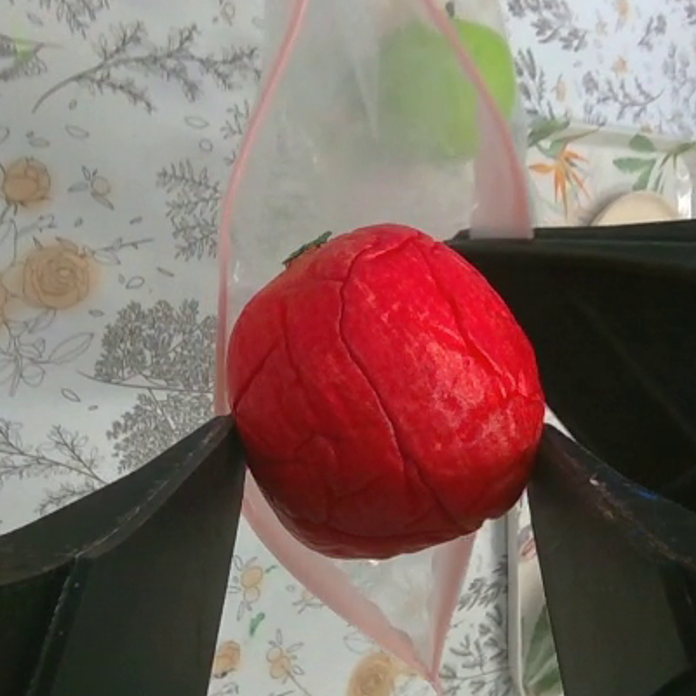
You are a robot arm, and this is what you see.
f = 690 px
Check whether the small red fruit near (381, 371) sits less than 7.6 cm away from the jaw tips.
Yes
